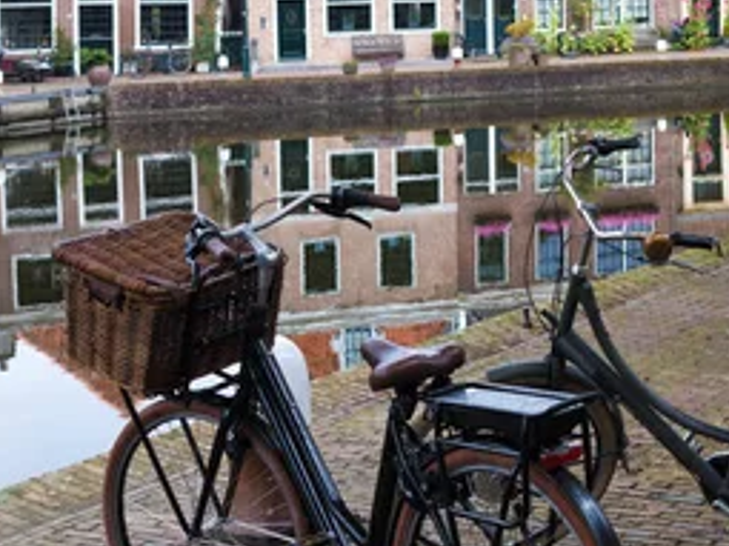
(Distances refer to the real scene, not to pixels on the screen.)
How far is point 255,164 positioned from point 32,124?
911cm

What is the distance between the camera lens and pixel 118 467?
4.06 metres

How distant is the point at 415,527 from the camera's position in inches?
128

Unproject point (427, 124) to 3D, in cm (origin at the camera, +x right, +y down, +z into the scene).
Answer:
(111, -263, 2820)

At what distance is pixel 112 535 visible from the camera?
4111 millimetres

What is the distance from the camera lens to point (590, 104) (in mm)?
31855

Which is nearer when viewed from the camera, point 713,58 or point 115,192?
point 115,192

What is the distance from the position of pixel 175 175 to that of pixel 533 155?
186 inches

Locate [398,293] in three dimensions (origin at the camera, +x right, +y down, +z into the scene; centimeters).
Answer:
(24, 14, 1116)

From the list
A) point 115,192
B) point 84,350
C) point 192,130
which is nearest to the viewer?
point 84,350

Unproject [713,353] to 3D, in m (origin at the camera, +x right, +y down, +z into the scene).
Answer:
(1.56, 0.36, 7.15)

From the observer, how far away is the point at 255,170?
817 inches

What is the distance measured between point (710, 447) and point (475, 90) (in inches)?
1136

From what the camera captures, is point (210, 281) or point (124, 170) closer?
point (210, 281)

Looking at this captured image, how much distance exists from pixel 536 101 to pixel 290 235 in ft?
64.0

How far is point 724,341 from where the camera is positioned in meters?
7.39

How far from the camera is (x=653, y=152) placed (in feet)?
68.7

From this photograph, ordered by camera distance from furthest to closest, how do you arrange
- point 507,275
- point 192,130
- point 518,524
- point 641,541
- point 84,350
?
point 192,130, point 507,275, point 641,541, point 84,350, point 518,524

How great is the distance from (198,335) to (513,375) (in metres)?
1.14

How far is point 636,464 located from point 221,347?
2.27 m

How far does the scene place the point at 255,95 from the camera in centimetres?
3136

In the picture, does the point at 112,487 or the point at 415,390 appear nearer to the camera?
the point at 415,390

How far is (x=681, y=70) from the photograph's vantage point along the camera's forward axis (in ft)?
111
